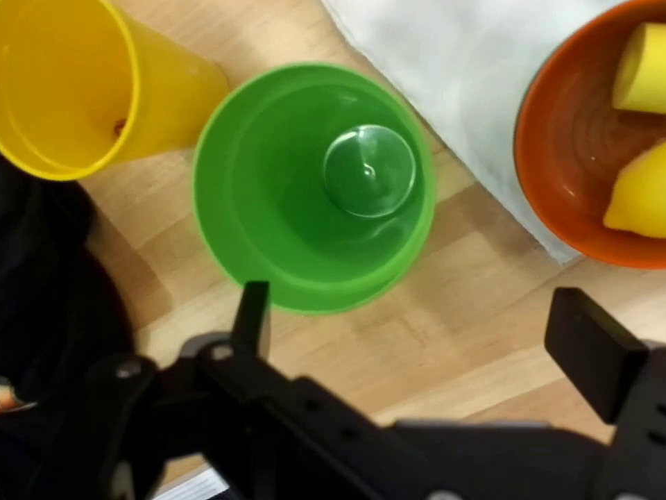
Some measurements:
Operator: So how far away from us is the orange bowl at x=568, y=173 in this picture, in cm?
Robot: 27.0
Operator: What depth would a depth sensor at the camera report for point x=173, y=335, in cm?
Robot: 38.3
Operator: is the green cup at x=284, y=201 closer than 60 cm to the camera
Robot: Yes.
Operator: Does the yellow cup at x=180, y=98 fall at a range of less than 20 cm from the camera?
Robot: No.
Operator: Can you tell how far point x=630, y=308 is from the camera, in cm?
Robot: 30.1
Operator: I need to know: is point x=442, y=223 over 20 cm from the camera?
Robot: Yes.
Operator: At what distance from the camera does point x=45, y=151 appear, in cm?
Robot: 24.5
